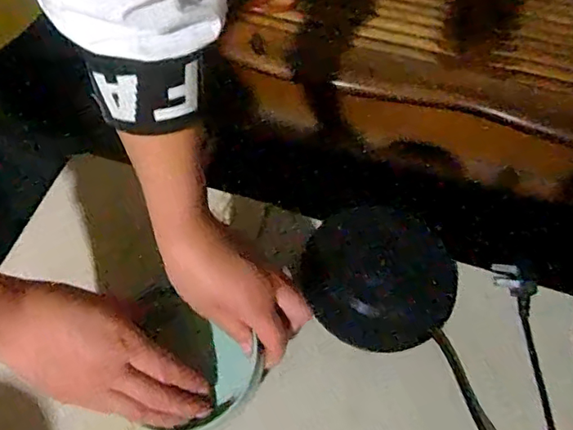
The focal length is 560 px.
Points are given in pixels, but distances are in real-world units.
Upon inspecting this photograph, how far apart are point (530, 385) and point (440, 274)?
0.402 feet

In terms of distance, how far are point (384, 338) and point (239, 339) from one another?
0.140 metres

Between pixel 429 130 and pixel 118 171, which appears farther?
pixel 429 130

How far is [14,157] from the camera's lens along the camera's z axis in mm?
556

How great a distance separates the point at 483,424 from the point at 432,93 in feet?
1.819

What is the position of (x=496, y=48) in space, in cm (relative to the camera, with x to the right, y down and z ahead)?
(39.1, -31.0, 104.5)

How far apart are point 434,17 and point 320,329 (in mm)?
718

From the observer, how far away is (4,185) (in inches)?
21.74

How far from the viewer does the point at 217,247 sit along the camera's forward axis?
40.6 centimetres

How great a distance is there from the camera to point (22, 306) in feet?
1.241

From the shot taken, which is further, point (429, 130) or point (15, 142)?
point (429, 130)

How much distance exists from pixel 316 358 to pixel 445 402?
0.115 metres

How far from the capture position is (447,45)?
0.947 meters

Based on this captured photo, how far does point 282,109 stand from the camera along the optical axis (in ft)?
3.198

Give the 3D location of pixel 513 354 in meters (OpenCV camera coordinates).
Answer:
(0.201, 0.123, 0.497)

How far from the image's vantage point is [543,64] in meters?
0.956

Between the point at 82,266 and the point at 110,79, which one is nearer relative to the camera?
the point at 110,79

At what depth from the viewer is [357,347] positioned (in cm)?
50.2

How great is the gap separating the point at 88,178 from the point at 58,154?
0.128ft

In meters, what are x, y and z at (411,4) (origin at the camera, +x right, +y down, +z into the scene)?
(0.230, -0.387, 1.029)

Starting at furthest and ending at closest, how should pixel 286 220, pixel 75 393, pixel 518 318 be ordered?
pixel 286 220 > pixel 518 318 > pixel 75 393

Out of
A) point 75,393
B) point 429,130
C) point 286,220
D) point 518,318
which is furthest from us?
point 429,130

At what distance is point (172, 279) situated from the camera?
0.422 meters
